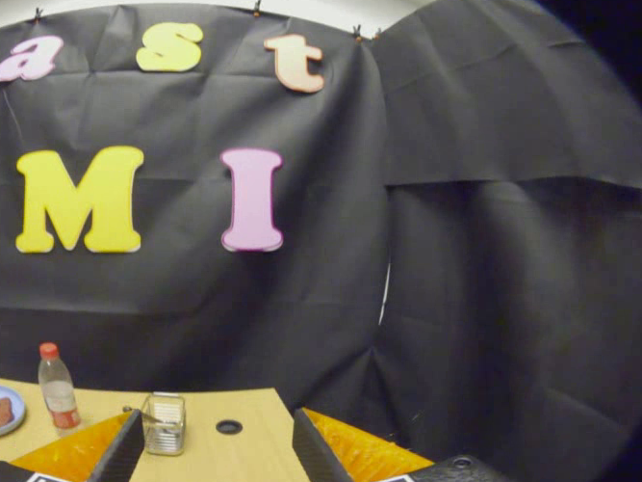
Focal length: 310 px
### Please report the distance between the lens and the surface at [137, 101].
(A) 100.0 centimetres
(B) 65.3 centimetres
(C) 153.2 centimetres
(B)

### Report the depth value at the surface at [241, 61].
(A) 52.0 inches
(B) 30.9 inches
(B)

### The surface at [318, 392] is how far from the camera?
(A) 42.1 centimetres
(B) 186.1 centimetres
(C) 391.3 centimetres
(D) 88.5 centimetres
(D)

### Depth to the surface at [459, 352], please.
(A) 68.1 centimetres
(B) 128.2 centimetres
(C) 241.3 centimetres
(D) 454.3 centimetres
(A)

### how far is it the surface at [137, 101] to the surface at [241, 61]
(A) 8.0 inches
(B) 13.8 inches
(B)

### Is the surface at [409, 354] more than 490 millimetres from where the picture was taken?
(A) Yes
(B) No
(A)

